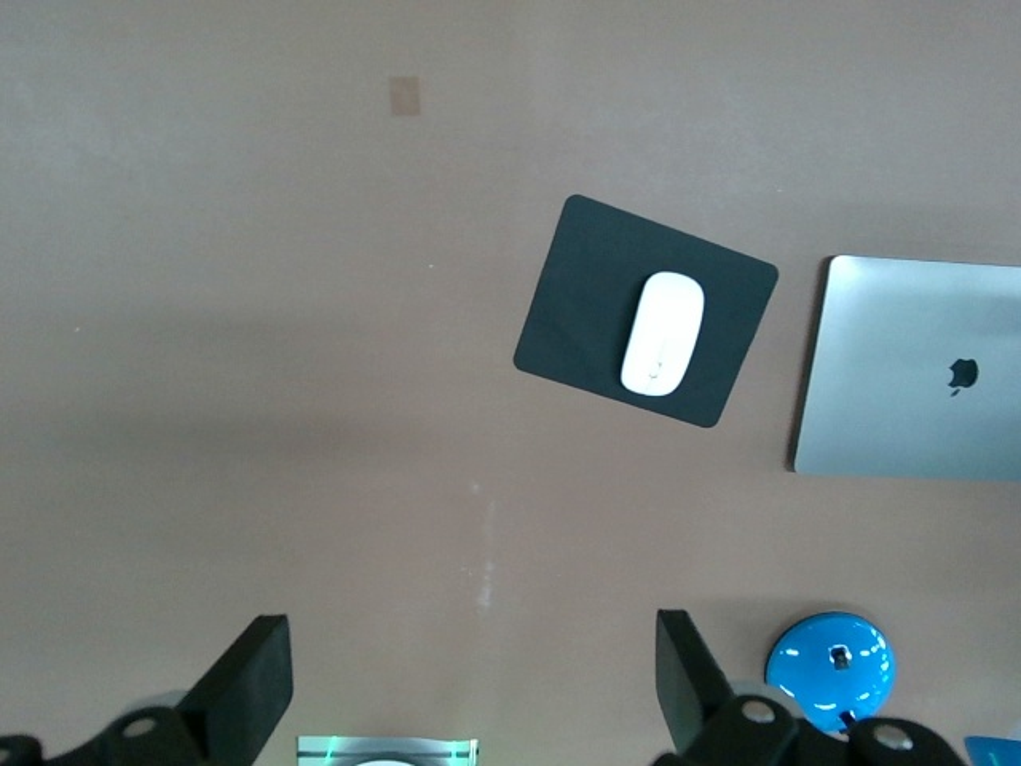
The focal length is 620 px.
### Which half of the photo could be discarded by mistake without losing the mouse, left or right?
left

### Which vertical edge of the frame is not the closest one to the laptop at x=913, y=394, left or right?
left

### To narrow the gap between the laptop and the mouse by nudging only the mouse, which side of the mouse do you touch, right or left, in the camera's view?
left

